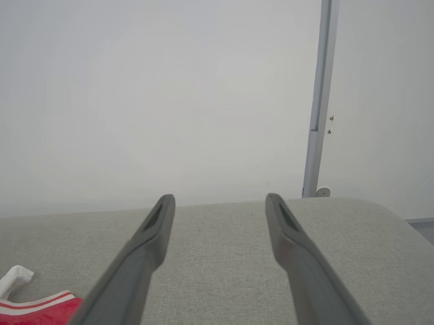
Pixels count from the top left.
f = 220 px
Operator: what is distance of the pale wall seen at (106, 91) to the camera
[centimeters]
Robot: about 52.5 centimetres
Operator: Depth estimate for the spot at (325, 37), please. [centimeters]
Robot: about 54.5 centimetres
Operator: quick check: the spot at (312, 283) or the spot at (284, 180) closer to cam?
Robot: the spot at (312, 283)
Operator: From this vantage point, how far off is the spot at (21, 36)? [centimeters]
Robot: about 47.0 centimetres
